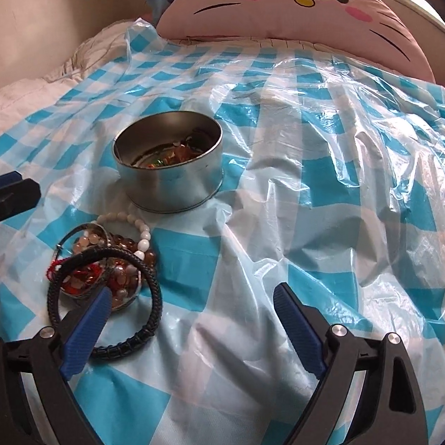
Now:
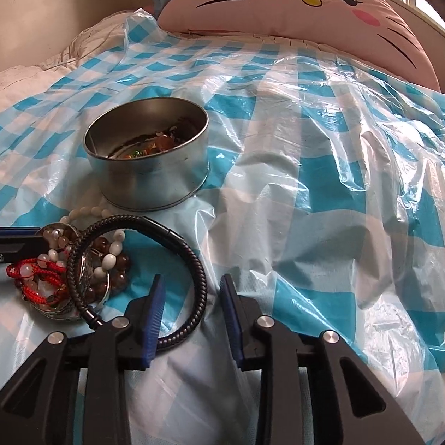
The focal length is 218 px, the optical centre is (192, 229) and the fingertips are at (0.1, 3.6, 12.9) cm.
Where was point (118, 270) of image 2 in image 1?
[147, 264]
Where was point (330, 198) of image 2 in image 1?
[329, 194]
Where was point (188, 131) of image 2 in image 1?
[203, 140]
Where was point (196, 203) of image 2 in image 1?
[215, 204]
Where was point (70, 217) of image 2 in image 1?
[99, 222]
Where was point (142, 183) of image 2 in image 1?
[169, 189]
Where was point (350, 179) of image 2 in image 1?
[346, 177]
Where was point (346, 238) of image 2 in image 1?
[345, 228]
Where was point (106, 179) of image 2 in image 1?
[134, 185]
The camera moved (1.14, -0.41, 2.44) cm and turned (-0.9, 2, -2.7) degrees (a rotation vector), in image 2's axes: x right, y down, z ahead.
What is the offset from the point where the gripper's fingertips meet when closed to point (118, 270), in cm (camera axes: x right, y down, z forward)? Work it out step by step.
Match in image 1: (147, 264)
Lens distortion: too large to triangulate
Estimated depth ≈ 12.4 cm
Right of the camera ≈ -4.5 cm
Down from the camera ≈ 2.5 cm
From the fingertips = (right, down, depth) - fingertips = (-4.5, 2.5, 12.4) - (0.1, 3.6, 12.9) = (-4.6, -1.1, -0.5) cm
Would closing now pinch that exact spot? maybe
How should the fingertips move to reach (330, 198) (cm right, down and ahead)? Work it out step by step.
Match in image 1: (329, 194)
Lens distortion: too large to triangulate
Estimated depth ≈ 12.9 cm
Right of the camera ≈ 9.6 cm
Down from the camera ≈ -2.1 cm
From the fingertips = (right, down, depth) - fingertips = (9.6, -2.1, 12.9) - (0.1, 3.6, 12.9) = (9.5, -5.7, 0.0) cm
Would closing now pinch that exact spot? no
